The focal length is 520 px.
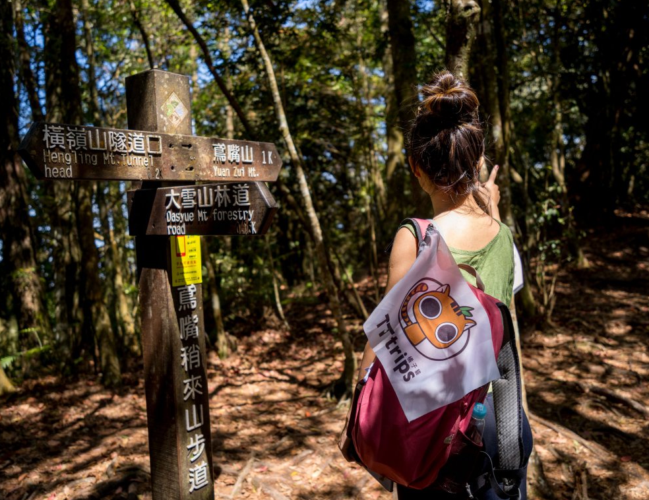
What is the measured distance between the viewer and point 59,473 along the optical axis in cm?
437

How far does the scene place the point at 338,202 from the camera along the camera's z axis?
38.2 feet

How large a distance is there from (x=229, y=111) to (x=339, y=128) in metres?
2.16

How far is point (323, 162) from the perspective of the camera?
1097cm

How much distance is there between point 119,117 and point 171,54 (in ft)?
6.14

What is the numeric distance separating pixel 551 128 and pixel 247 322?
6553mm

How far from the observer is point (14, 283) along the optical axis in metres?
7.11

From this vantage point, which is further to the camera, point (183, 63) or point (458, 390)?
point (183, 63)

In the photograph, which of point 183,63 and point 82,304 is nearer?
point 82,304

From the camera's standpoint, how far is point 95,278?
653 cm

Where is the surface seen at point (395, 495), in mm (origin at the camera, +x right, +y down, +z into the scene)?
(549, 1896, 4056)

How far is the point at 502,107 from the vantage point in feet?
23.2

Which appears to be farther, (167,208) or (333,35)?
(333,35)

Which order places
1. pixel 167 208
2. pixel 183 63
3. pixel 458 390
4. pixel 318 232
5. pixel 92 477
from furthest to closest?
pixel 183 63, pixel 318 232, pixel 92 477, pixel 167 208, pixel 458 390

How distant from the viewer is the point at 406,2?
259 inches

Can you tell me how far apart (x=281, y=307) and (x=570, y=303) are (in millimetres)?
4721

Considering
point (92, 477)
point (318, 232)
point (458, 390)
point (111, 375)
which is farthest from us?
point (111, 375)

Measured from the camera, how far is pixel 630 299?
780 centimetres

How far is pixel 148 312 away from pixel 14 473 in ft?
9.33

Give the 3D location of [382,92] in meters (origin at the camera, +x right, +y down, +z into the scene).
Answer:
(1.50, -4.05, 13.42)

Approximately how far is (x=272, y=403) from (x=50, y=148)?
15.2ft

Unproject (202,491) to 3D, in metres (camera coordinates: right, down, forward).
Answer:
(-0.66, 1.30, 2.84)

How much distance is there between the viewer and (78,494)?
3.88m
